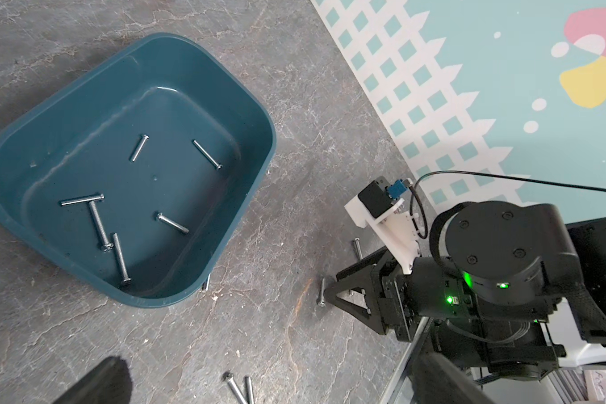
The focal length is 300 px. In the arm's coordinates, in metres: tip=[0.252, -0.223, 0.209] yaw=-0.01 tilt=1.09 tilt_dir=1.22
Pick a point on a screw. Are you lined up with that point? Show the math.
Screw: pixel (229, 376)
Going straight down, the gripper lands at: (135, 383)
Error right in the picture ≈ 0.081 m
Error up in the picture ≈ 0.006 m
Picture right, in the arm's axes = (cos(yaw), sin(yaw)) = (cos(-0.01), sin(-0.01)) = (1.000, -0.010)
Picture up, in the arm's axes = (-sin(yaw), cos(yaw)) = (0.010, 1.000)
Move = error right × picture right + error up × picture up = 0.081 × (1.000, -0.010) + 0.006 × (0.010, 1.000) = (0.081, 0.005) m
Goal = tip + move = (0.252, -0.223) + (0.081, 0.005) = (0.333, -0.218) m
Length of the move = √(0.081² + 0.005²) = 0.081 m
Lined up (within 0.02 m)? 0.081 ≥ 0.02, so no
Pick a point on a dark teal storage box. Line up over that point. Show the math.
Dark teal storage box: pixel (164, 91)
Going straight down, the gripper lands at: (135, 383)
Error right in the picture ≈ -0.031 m (measured in the arm's xy plane; from this camera angle, the point appears right of the landing spot)
Error up in the picture ≈ 0.277 m
Picture right, in the arm's axes = (cos(yaw), sin(yaw)) = (cos(-0.01), sin(-0.01)) = (1.000, -0.010)
Picture up, in the arm's axes = (-sin(yaw), cos(yaw)) = (0.010, 1.000)
Move = error right × picture right + error up × picture up = -0.031 × (1.000, -0.010) + 0.277 × (0.010, 1.000) = (-0.028, 0.277) m
Goal = tip + move = (0.252, -0.223) + (-0.028, 0.277) = (0.224, 0.054) m
Length of the move = √((-0.028)² + 0.277²) = 0.278 m
Lined up already (within 0.02 m)? 0.278 ≥ 0.02, so no
